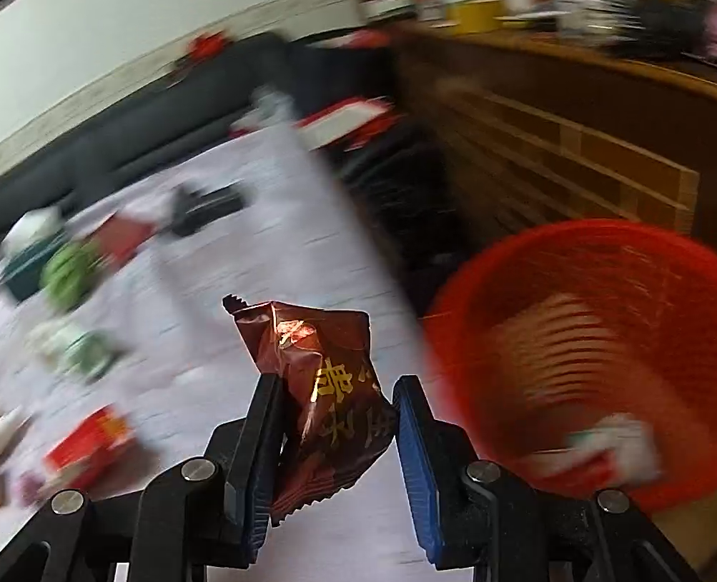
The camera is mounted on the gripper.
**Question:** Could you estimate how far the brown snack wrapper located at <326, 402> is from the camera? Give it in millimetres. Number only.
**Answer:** 100

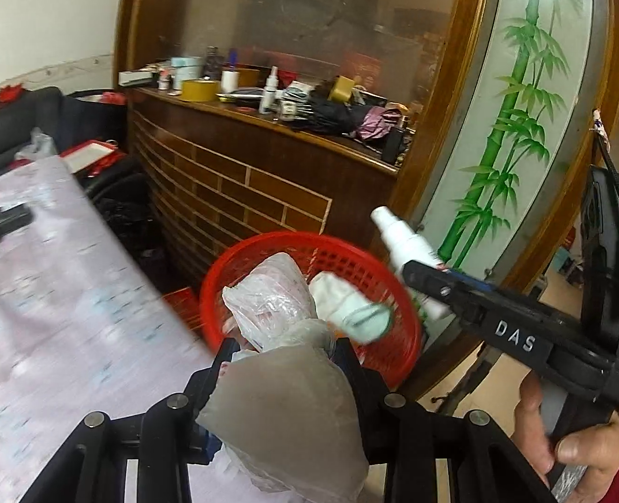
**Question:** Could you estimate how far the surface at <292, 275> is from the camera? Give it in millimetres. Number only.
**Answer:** 130

